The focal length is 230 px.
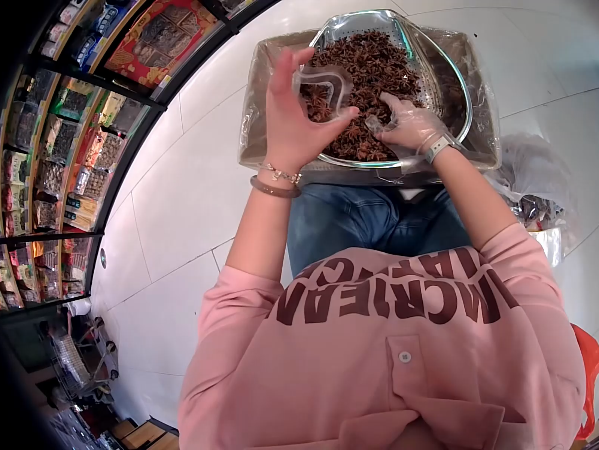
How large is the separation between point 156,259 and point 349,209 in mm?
1067

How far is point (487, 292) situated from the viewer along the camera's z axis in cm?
17.5

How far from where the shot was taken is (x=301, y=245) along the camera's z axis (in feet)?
1.74

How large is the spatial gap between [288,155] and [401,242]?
42.5cm

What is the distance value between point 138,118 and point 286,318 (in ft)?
4.41

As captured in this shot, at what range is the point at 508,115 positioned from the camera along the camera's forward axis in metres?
0.47

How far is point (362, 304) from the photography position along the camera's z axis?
0.665 ft

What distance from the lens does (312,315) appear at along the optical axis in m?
0.21

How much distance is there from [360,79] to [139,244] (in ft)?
4.52

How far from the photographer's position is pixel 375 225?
0.55m

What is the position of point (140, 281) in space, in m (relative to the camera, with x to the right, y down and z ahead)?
(-0.985, 0.334, 1.134)

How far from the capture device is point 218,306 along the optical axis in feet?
0.85

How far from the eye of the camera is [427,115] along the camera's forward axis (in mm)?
306

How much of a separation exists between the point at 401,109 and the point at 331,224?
287 millimetres

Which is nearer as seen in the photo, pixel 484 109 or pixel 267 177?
pixel 267 177

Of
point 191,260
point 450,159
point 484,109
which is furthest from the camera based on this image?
point 191,260

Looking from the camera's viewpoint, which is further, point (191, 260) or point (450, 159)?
point (191, 260)

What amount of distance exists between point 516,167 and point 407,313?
544 millimetres

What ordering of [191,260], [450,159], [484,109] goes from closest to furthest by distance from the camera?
[450,159]
[484,109]
[191,260]

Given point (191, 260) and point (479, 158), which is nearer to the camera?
point (479, 158)

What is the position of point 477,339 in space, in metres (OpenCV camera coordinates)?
(0.152, 0.104, 0.139)

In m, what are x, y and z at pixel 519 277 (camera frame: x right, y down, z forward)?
(0.235, 0.060, 0.159)

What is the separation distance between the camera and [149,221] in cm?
108.9
